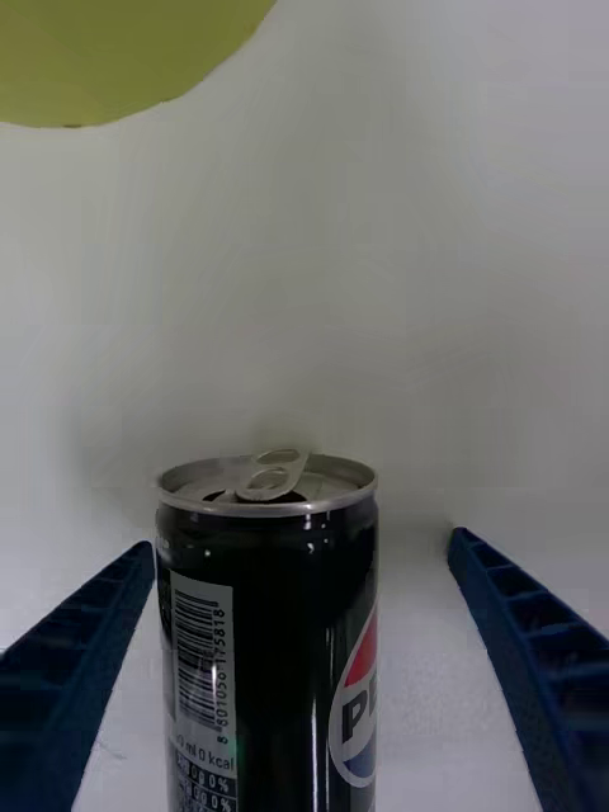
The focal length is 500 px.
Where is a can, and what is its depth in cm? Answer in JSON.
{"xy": [265, 635], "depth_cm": 9.6}
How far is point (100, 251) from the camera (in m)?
0.147
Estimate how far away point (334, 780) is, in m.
0.103
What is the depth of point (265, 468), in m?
0.130
